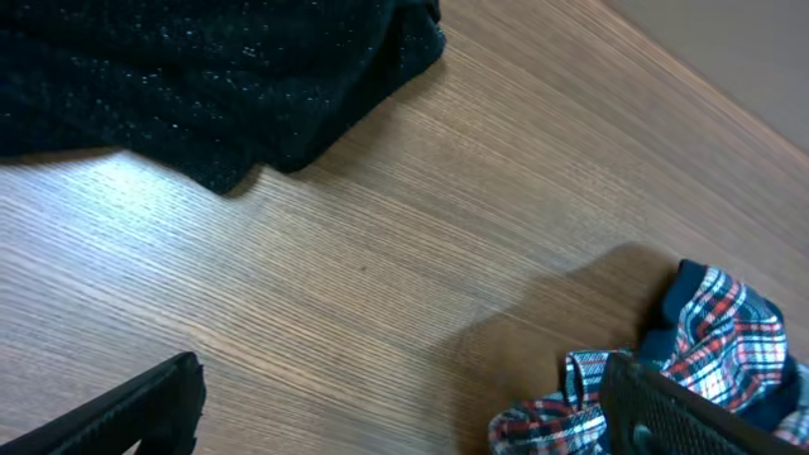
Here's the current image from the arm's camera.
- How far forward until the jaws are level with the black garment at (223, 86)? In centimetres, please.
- Roughly 14.1 cm.
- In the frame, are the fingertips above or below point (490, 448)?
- Above.
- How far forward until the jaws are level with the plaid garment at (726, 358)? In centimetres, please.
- Roughly 16.9 cm.
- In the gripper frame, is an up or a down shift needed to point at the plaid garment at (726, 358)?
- Down.
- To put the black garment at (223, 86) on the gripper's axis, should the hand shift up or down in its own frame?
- Up.
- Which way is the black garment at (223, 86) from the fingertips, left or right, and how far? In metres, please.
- Left: 0.090 m.
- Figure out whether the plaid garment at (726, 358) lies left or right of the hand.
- Right.
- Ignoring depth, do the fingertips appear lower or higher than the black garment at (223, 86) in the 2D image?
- Lower.
